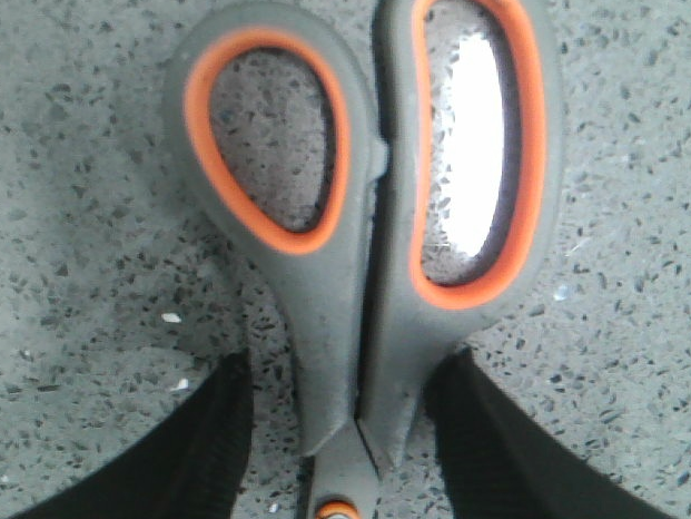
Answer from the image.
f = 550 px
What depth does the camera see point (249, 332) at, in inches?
5.0 in
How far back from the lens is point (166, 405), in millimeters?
130 mm
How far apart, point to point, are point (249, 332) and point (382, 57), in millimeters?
67 mm
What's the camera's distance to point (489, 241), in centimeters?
12.3 cm
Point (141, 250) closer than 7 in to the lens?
Yes
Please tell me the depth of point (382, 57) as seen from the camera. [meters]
0.112 m
